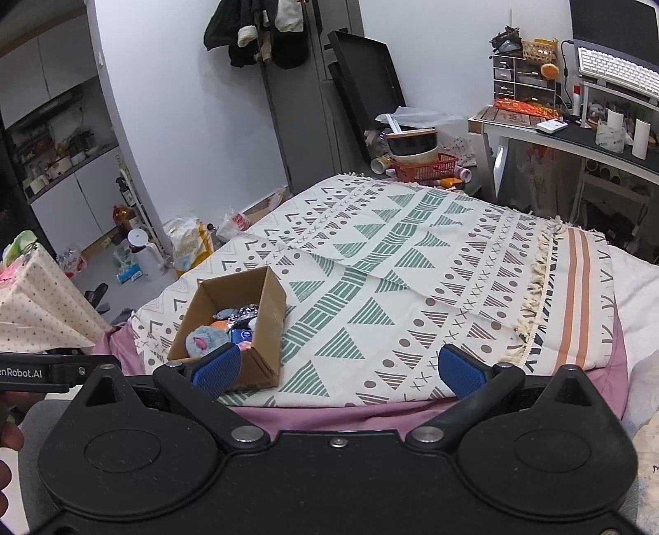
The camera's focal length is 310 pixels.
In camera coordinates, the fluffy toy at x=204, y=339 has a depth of 44.5 cm.
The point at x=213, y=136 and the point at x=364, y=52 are 97.2 cm apart.
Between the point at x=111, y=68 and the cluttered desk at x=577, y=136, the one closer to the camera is the cluttered desk at x=577, y=136.
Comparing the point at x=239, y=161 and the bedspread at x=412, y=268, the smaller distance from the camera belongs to the bedspread at x=412, y=268.
